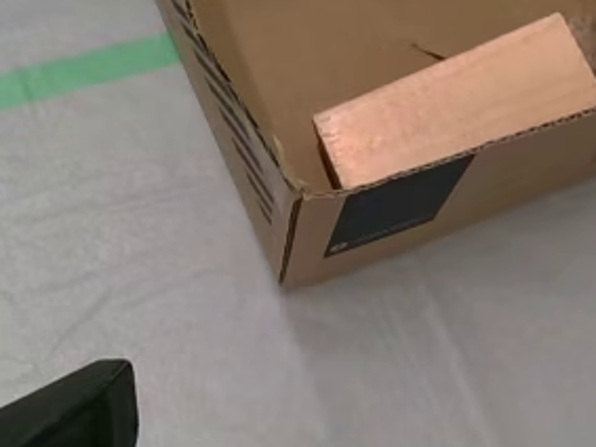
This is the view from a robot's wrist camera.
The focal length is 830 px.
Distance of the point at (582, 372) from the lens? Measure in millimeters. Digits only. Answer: 375
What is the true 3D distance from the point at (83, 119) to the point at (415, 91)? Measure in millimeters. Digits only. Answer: 160
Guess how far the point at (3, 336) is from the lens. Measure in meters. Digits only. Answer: 0.363
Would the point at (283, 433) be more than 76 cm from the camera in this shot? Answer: Nope.
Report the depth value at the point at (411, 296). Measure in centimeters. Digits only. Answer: 38.3
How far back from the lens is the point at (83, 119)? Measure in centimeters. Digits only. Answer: 40.6
